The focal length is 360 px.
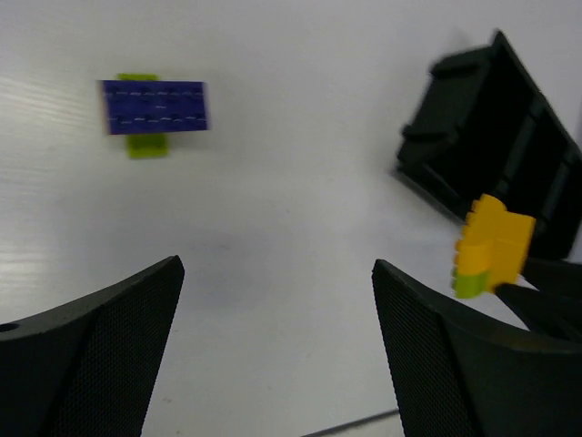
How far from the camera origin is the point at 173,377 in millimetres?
345

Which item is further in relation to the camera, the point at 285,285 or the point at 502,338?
the point at 285,285

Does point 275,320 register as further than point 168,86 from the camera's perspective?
Yes

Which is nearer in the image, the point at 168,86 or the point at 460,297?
the point at 168,86

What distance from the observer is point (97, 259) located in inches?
11.59

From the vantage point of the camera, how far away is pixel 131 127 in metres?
0.214

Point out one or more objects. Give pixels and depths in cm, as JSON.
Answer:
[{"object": "flat blue-purple lego", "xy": [155, 106], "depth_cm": 21.8}]

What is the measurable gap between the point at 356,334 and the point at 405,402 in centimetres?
36.8

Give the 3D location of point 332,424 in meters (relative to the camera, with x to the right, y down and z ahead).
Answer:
(0.056, 0.268, 0.465)

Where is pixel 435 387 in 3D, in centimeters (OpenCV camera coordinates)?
(3.5, 4.0, 8.5)

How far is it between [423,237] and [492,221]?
0.758ft

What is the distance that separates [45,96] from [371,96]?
31.4 centimetres

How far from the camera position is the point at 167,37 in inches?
11.49

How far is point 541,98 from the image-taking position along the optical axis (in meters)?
0.443

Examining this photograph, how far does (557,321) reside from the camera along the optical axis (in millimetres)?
253

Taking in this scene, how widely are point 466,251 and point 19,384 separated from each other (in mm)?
265

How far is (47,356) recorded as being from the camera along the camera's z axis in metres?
0.069

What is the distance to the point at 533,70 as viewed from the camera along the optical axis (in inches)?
21.86
